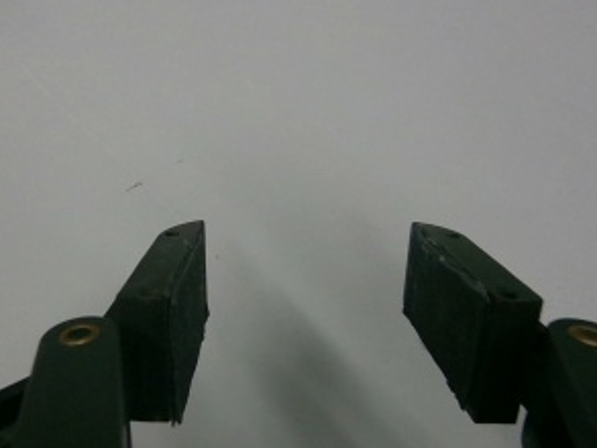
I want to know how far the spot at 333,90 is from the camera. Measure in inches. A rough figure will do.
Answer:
Depth: 7 inches.
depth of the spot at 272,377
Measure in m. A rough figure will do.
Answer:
Estimated at 0.13 metres.
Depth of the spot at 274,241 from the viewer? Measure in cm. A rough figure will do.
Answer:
15 centimetres.
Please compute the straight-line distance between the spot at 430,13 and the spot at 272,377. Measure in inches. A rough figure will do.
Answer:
Just about 7 inches.
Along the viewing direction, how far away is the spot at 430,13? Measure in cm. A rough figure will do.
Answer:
About 21 centimetres from the camera.
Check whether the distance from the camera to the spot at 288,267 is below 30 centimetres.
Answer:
Yes
